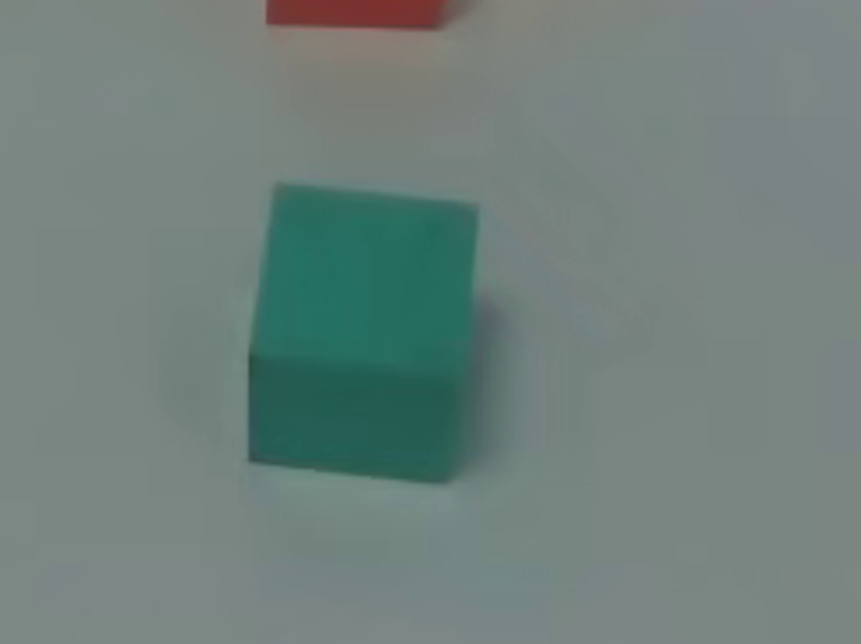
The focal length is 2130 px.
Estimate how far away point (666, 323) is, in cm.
44.3
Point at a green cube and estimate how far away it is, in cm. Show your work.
Position in the image: (365, 327)
Edges: (348, 469), (378, 195)
Size in pixels = sqrt((378 - 348)^2 + (469 - 195)^2) = 276 px
True size: about 5.3 cm
Distance = focal length * true size / size in pixels = 2130 * 5.3 / 276 = 40.9 cm
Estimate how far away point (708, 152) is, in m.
0.473
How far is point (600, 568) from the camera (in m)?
0.406
